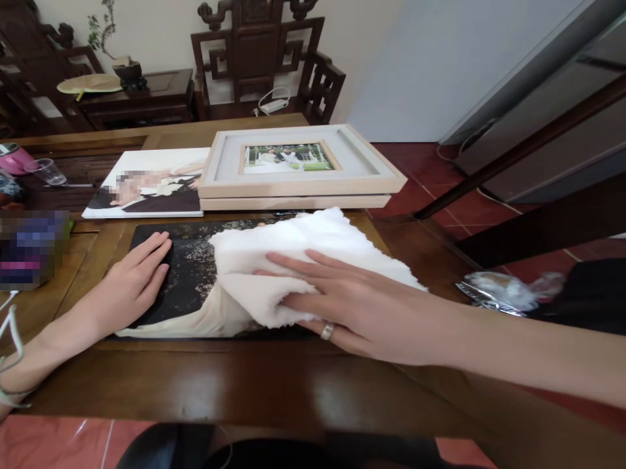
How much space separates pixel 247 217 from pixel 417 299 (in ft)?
0.755

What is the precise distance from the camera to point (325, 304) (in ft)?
0.544

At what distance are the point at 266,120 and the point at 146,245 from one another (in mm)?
581

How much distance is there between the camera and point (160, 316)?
0.176m

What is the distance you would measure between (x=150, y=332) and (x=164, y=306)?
0.035m

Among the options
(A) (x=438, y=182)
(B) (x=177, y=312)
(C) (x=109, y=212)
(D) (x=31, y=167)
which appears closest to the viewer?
(B) (x=177, y=312)

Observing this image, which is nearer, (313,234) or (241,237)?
(241,237)

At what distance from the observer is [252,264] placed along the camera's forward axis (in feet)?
0.745

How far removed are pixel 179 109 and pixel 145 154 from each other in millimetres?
626

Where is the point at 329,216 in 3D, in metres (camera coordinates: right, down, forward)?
(0.016, -0.027, 0.268)

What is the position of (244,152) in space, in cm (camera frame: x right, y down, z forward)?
(-11.7, -20.3, 37.7)

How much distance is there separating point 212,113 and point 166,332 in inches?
52.51

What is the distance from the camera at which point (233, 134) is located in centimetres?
40.6

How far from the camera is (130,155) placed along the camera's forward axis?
13.42 inches

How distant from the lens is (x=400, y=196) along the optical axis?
1724mm

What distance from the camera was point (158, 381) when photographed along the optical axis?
16.2 centimetres

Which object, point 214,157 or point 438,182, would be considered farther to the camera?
point 438,182

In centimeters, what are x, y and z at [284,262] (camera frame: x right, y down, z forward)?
(-2.8, 4.0, 23.0)

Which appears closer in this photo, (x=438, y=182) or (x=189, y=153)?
(x=189, y=153)

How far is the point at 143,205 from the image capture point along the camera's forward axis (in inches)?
10.52

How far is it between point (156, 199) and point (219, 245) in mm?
181

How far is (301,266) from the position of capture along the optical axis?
0.223 meters

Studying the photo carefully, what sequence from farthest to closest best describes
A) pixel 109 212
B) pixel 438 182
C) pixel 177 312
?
pixel 438 182
pixel 109 212
pixel 177 312
